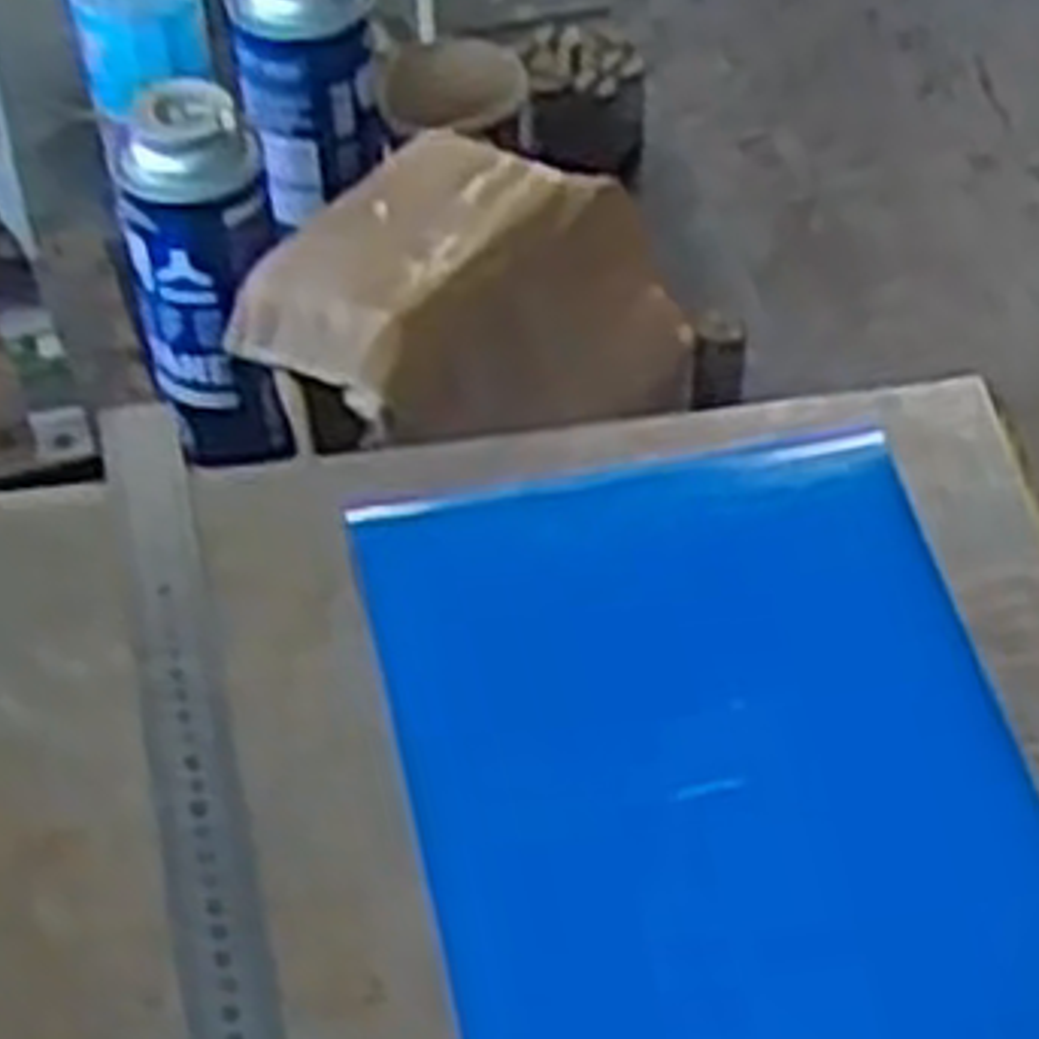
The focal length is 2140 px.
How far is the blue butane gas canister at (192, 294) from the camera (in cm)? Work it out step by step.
Opposite edges: (174, 82), (232, 467)
Physical size ≈ 17.5 cm
Size in the image = sqrt((232 - 174)^2 + (467 - 82)^2) = 389 px
Depth = focal length * physical size / size in the image = 2140 * 17.5 / 389 = 96.3 cm
